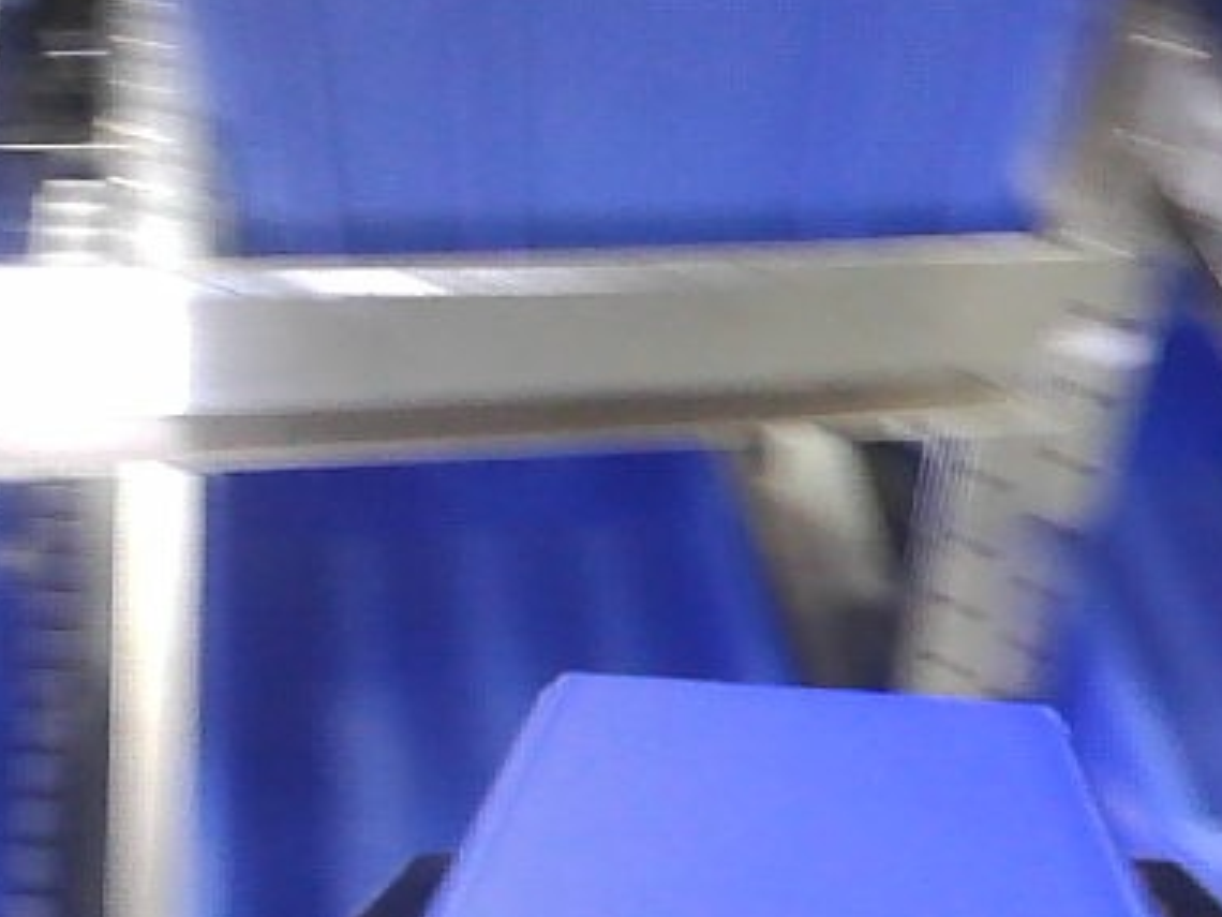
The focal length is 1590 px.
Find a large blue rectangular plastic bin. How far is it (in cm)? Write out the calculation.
Pixel: (455, 53)
Endpoints: (191, 56), (1088, 56)
Size in the image = 1088 - 191 = 897 px
Actual size: about 35.0 cm
Depth = focal length * actual size / size in the image = 1590 * 35.0 / 897 = 62.0 cm
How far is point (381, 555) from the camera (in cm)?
115.4
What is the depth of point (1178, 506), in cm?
129.2
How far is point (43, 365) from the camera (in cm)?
61.5
